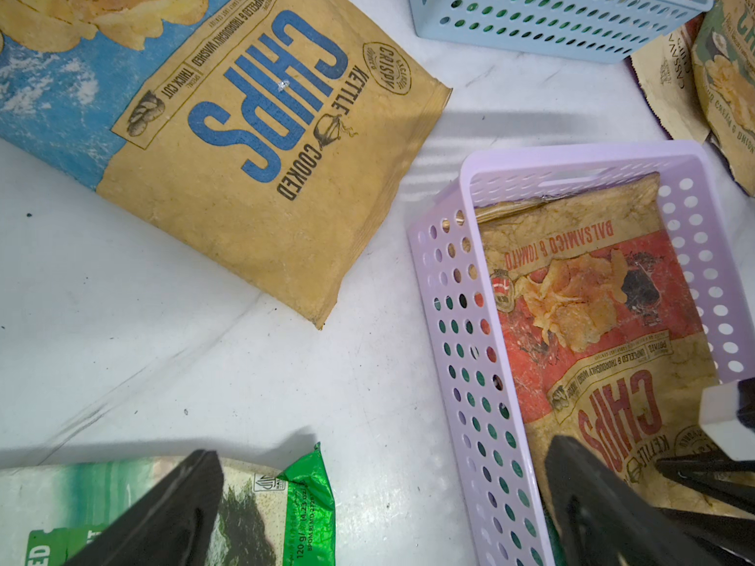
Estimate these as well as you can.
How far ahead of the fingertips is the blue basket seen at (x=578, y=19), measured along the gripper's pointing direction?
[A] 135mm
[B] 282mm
B
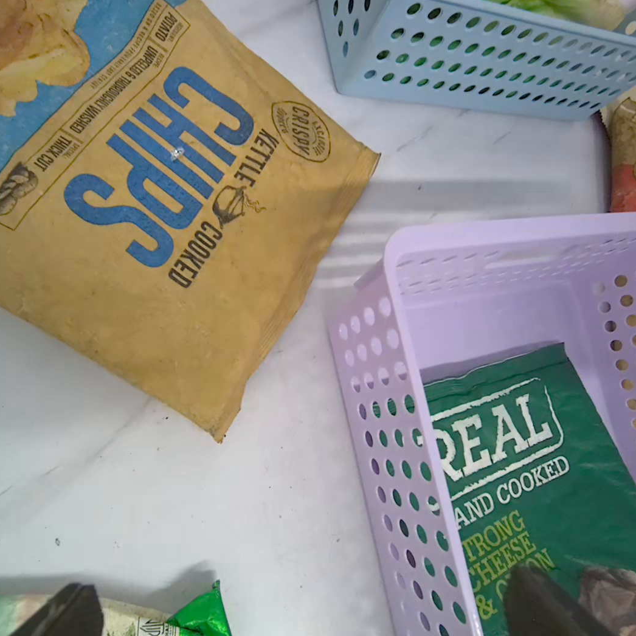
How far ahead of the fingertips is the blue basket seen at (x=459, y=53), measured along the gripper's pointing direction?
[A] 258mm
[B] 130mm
A
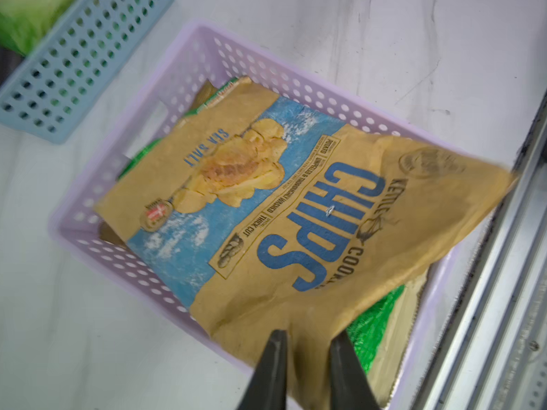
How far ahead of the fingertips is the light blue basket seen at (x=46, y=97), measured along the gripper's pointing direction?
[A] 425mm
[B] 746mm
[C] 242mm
C
